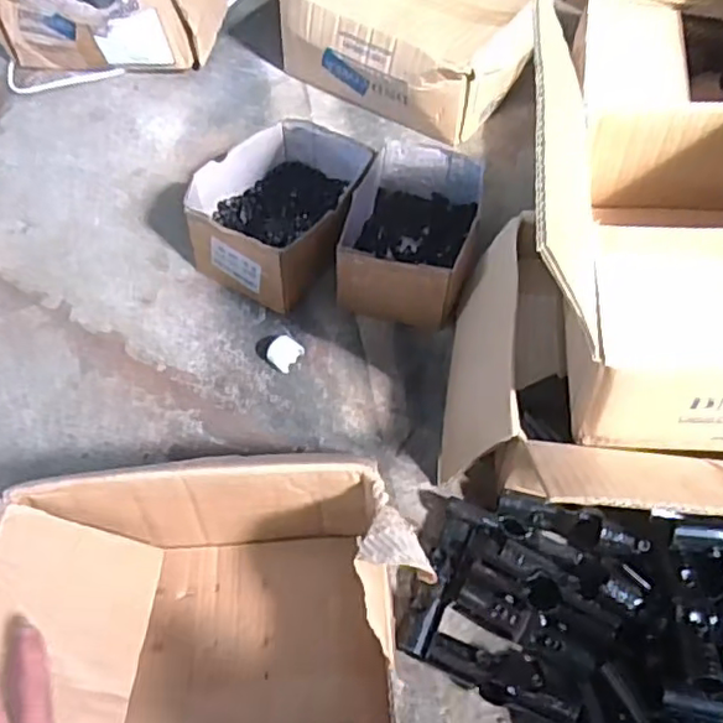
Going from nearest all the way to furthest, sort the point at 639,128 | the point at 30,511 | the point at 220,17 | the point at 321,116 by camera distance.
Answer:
the point at 30,511
the point at 639,128
the point at 321,116
the point at 220,17

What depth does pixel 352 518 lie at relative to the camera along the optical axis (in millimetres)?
673

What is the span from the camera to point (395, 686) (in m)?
0.502

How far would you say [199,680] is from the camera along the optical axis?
630mm

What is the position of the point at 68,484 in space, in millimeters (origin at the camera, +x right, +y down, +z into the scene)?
(-237, 100, 602)

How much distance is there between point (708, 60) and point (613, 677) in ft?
2.743

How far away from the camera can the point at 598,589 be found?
0.640 meters

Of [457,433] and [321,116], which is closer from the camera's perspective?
[457,433]

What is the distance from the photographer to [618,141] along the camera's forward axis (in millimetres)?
695

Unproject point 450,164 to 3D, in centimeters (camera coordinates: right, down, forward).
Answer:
(10.8, -24.0, 90.2)

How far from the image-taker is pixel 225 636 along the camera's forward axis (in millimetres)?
650

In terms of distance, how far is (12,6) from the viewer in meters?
1.105

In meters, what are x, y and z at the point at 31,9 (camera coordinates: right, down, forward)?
(-0.475, -0.508, 1.090)

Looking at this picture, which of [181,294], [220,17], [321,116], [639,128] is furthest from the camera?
[220,17]

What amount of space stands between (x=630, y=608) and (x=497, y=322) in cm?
28.8

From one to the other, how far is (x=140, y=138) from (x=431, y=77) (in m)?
0.415

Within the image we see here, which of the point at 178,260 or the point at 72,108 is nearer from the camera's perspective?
the point at 178,260

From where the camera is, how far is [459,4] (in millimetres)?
1040

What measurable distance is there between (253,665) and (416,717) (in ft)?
0.483

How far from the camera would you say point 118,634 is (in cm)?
60.3

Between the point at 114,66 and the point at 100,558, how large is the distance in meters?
0.810

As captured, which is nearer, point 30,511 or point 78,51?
point 30,511

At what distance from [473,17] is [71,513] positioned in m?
0.828
